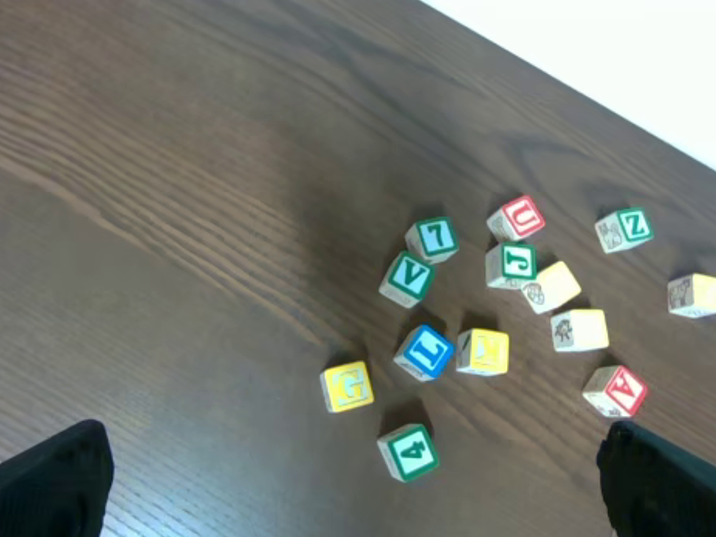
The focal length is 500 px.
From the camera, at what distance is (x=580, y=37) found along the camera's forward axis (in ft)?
1.508

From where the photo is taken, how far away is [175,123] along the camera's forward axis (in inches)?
16.39

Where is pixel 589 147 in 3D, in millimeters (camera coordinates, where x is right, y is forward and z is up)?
(225, 489, 117)

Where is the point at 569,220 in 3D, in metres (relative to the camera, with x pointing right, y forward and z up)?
(0.194, 0.462, 0.044)

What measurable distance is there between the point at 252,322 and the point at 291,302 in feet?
0.110

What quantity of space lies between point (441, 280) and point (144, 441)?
0.256 m

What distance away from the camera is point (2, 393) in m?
0.337

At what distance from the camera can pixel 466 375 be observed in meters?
0.403

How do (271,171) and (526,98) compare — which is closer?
(271,171)

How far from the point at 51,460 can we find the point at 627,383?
16.32 inches

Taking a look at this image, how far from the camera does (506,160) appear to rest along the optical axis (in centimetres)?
46.7

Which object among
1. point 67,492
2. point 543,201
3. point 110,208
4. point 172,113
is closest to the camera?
point 67,492

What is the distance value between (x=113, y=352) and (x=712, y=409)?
0.495m

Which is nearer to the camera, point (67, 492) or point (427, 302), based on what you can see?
point (67, 492)

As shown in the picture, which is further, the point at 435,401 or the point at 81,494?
the point at 435,401

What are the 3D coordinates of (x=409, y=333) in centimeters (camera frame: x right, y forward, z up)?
(4.1, 40.3, -5.2)

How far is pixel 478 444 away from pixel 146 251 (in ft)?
0.973

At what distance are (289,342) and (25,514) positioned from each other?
1.029 ft

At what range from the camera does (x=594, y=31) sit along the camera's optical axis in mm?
450

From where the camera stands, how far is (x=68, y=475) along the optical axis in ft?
0.266

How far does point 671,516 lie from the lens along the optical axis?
0.250ft

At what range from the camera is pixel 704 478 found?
0.229ft

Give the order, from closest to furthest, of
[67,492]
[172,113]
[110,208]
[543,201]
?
[67,492]
[110,208]
[172,113]
[543,201]
